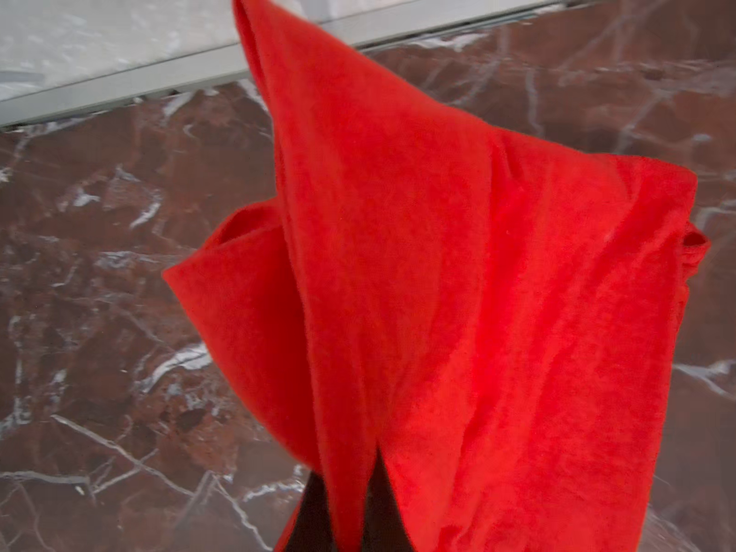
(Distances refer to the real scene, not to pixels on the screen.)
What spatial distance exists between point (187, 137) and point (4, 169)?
0.18 metres

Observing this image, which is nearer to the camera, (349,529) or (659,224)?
(349,529)

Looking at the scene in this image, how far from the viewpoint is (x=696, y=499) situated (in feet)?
0.65

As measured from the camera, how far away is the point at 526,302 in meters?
0.18

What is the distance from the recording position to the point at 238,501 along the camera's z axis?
23.2 cm

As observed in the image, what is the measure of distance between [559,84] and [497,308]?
14.1cm

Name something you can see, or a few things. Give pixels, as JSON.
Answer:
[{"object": "red fabric", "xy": [459, 311]}]

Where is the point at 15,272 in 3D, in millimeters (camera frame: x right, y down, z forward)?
(-308, -3, 252)

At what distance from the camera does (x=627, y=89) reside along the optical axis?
0.654 ft

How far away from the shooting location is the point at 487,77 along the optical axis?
20.8cm

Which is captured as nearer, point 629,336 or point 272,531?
point 629,336

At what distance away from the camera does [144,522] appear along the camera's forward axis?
0.24 metres

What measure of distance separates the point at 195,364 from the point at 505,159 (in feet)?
0.82

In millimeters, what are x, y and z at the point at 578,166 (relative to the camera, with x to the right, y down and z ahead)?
(117, -57, 180)

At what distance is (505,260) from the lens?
179 millimetres

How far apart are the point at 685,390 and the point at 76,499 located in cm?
45.5

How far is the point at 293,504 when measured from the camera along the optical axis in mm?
227

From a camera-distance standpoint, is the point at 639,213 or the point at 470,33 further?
the point at 470,33
